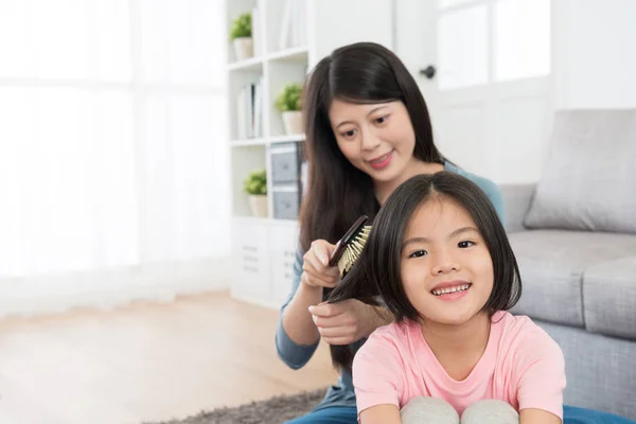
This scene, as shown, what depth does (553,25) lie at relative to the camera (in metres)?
3.26

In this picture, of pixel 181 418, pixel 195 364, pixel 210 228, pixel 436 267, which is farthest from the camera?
pixel 210 228

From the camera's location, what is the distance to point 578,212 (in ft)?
8.31

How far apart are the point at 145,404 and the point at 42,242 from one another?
1.93 metres

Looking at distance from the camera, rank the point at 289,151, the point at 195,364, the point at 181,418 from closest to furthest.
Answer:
the point at 181,418, the point at 195,364, the point at 289,151

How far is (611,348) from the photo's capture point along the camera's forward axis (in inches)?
74.7

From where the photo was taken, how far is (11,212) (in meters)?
3.97

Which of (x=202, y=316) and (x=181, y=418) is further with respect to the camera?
(x=202, y=316)

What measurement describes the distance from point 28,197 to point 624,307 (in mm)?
3085

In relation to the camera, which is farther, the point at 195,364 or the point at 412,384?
the point at 195,364

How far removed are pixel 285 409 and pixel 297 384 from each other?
31 cm

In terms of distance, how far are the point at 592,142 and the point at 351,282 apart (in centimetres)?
169

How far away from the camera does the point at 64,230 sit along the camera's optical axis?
4125 mm

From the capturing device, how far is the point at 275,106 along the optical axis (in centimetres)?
396

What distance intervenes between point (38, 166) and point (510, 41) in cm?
237

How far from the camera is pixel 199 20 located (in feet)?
14.7

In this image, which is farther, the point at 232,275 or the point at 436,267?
the point at 232,275

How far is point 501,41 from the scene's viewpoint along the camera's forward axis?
3.55 m

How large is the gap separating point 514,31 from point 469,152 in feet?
1.90

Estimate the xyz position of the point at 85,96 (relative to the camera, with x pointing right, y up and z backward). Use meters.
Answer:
(-1.22, 0.60, -4.19)

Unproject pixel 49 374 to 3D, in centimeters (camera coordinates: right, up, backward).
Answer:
(-94, -57, -279)

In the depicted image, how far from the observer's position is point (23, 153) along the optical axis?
157 inches

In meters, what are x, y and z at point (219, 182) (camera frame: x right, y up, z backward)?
(-0.57, 0.17, -4.62)
